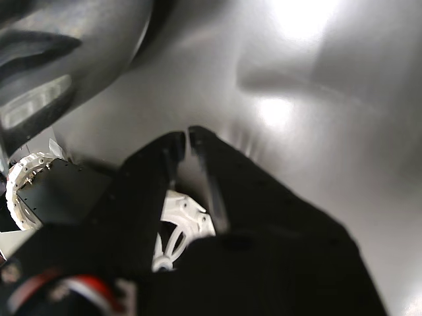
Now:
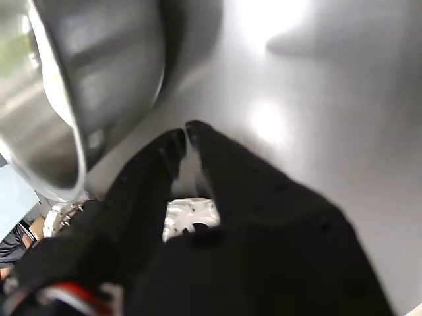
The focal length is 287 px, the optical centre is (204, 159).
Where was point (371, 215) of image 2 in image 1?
[377, 266]
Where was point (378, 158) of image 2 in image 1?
[411, 207]
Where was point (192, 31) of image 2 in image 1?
out of view
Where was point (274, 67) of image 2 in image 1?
[310, 47]
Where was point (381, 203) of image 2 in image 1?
[394, 256]
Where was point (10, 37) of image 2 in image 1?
out of view
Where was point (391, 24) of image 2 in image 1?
out of view
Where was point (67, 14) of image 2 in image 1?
out of view
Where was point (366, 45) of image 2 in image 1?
out of view
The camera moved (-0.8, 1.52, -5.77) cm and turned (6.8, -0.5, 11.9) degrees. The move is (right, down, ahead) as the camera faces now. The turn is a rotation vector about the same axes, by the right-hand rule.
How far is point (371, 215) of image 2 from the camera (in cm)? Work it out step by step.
In image 1: (377, 266)
Lens distortion: too large to triangulate
Estimated depth ≈ 19.0 cm
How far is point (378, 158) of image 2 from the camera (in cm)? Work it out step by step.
In image 1: (411, 207)
Lens distortion: too large to triangulate
Estimated depth ≈ 16.4 cm
